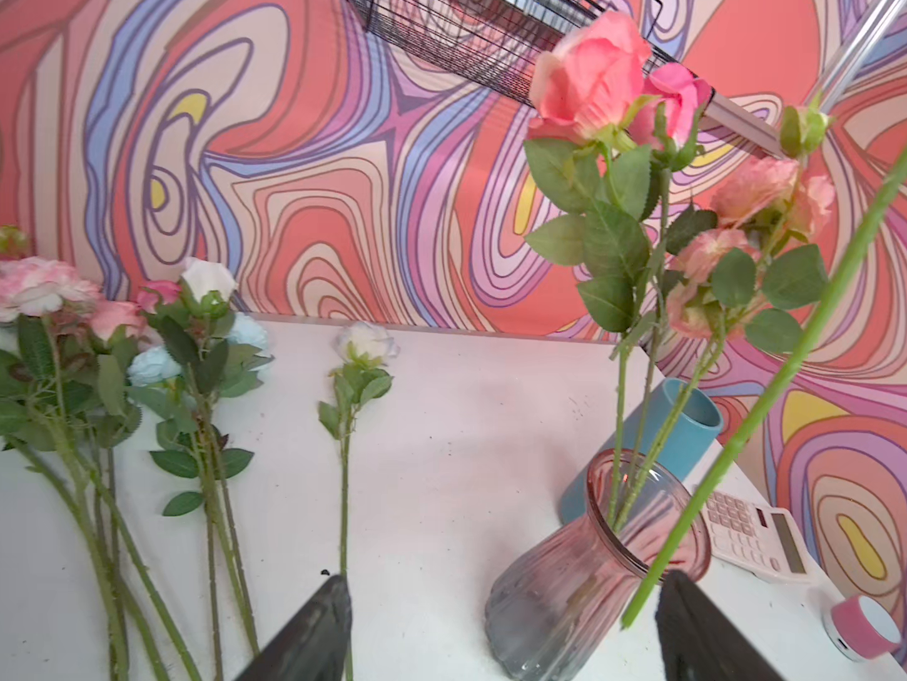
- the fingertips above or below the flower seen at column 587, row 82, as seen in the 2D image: below
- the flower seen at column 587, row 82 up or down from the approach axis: up
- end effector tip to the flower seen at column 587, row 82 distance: 10.1in
